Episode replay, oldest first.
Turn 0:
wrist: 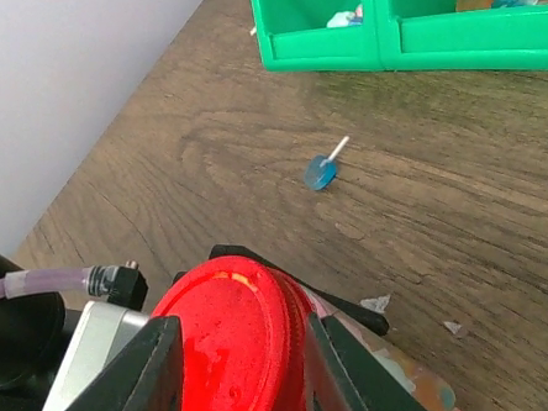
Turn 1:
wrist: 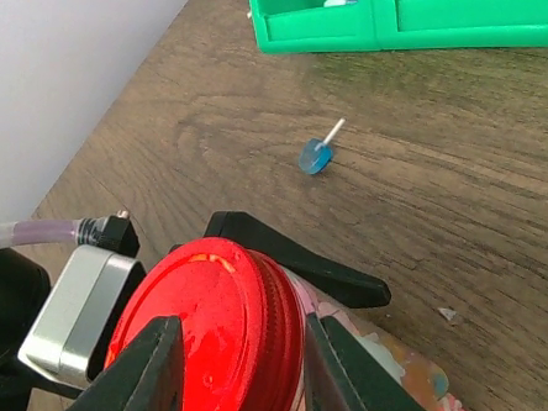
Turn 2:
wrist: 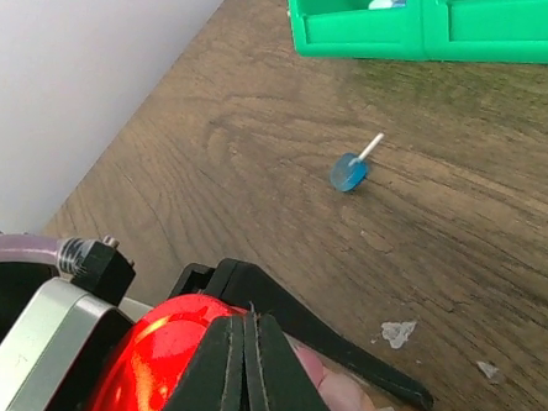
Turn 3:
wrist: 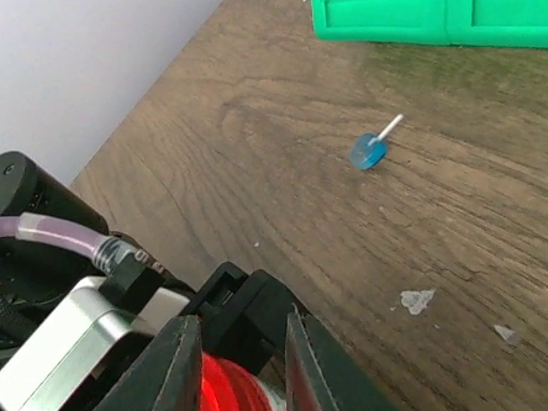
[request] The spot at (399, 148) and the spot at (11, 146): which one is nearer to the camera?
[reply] The spot at (399, 148)
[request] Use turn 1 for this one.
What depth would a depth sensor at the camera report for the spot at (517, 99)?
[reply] 243 millimetres
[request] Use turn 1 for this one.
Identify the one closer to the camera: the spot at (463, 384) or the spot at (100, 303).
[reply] The spot at (100, 303)
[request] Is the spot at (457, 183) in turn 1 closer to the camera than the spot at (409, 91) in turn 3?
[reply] Yes
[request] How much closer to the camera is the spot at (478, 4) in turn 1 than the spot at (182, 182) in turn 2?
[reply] 203 millimetres
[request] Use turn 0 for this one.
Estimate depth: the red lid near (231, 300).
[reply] 134 millimetres
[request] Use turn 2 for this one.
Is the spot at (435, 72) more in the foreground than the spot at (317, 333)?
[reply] No
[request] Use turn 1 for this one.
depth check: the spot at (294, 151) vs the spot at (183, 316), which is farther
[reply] The spot at (294, 151)
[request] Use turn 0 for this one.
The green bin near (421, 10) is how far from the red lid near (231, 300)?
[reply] 231 millimetres
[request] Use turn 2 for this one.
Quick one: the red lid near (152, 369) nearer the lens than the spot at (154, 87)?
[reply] Yes
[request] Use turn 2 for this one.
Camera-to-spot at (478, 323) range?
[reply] 203 millimetres
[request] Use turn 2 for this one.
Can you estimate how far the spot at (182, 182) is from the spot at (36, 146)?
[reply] 320 millimetres
